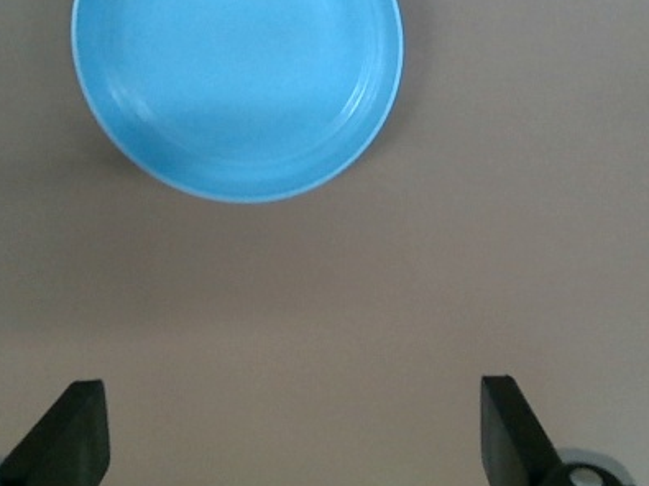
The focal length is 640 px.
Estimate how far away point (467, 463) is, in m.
0.54
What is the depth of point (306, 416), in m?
0.52
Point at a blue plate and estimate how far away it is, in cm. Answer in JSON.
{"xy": [237, 30], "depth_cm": 39.4}
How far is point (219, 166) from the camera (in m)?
0.42
